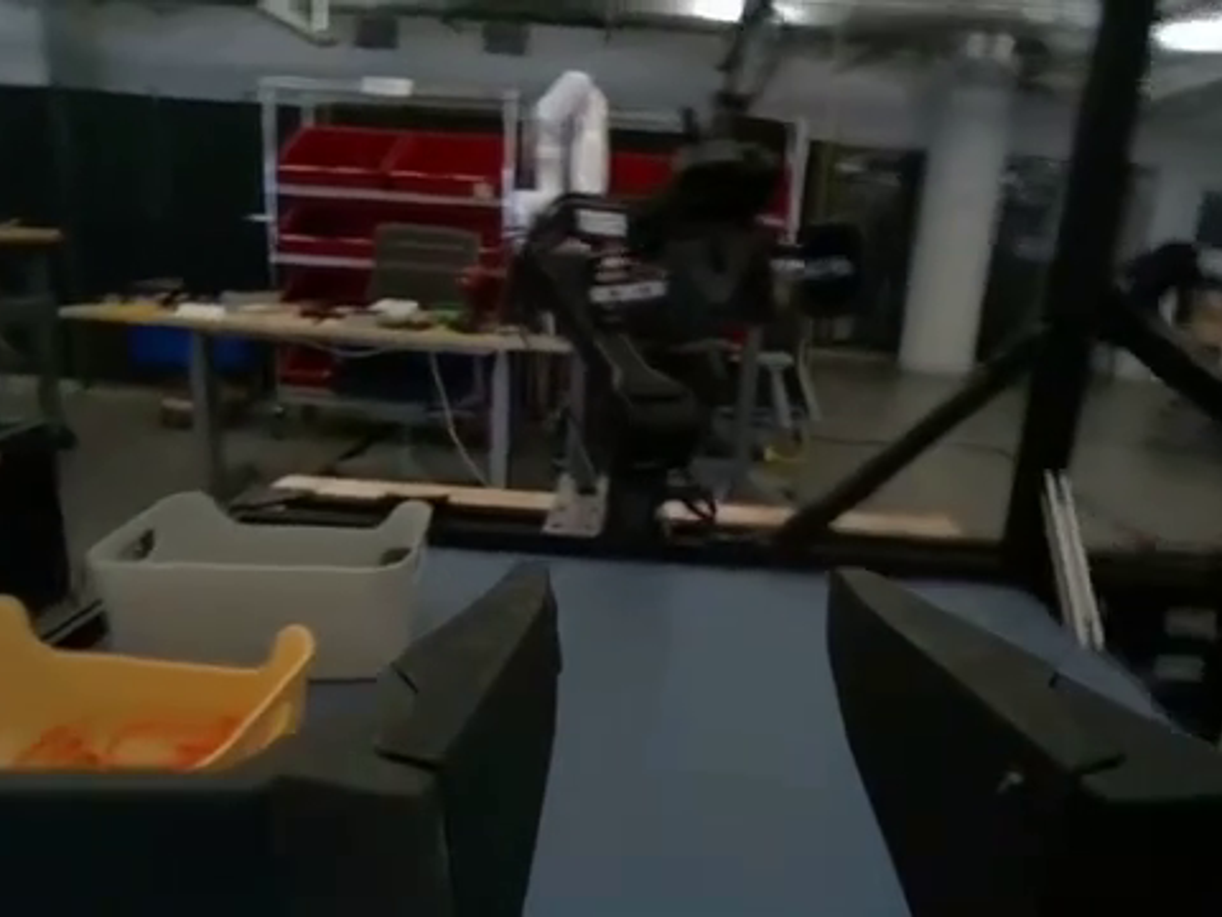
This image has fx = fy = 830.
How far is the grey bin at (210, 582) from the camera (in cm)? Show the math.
Physical span ≈ 19.1 cm
Edge pixels: (91, 578), (414, 592)
Span in the image = sqrt((414 - 91)^2 + (592 - 578)^2) = 323 px
Depth = focal length * physical span / span in the image = 830 * 19.1 / 323 = 49.1 cm
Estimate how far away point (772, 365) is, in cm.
312.6
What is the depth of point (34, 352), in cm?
363.1
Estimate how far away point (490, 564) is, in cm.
72.9
